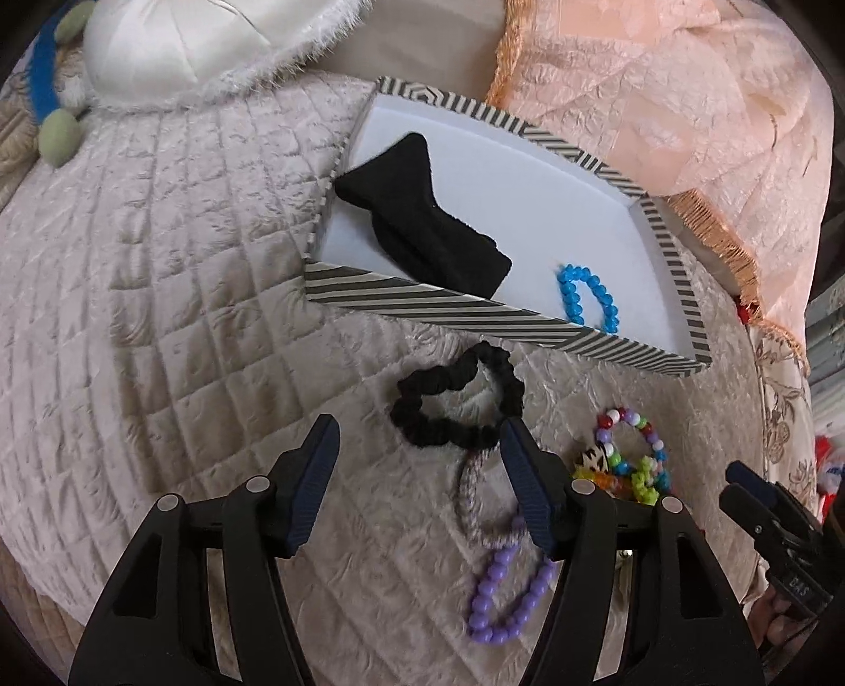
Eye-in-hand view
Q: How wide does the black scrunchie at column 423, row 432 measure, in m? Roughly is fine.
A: Somewhere near 0.04 m.
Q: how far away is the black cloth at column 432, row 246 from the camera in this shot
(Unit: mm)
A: 152 mm, roughly.
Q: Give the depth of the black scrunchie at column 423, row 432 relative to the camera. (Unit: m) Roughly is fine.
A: 0.14 m or so.
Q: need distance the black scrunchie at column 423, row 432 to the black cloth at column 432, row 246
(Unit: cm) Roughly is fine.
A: It comes to 9 cm.
